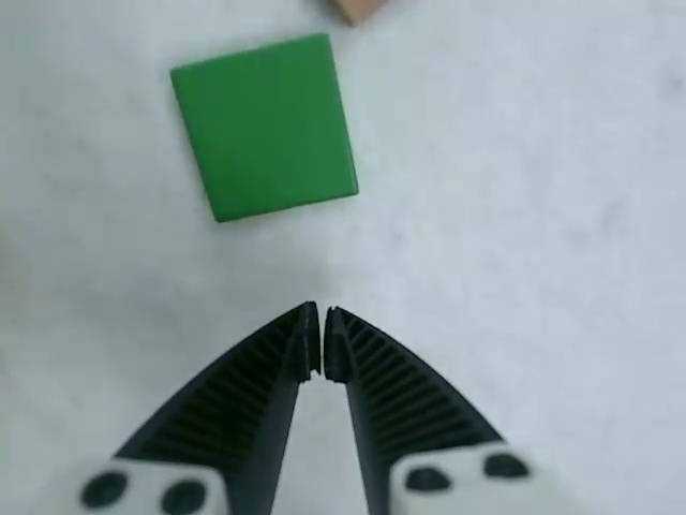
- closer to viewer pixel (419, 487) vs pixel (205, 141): pixel (419, 487)
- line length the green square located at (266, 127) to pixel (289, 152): 7mm
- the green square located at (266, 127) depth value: 108mm
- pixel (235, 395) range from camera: 94mm
